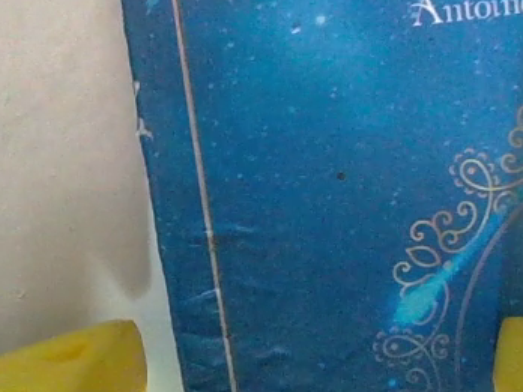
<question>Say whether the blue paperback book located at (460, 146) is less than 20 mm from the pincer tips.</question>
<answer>No</answer>
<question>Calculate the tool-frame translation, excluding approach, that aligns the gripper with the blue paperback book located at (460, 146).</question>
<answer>22 mm right, 30 mm up</answer>
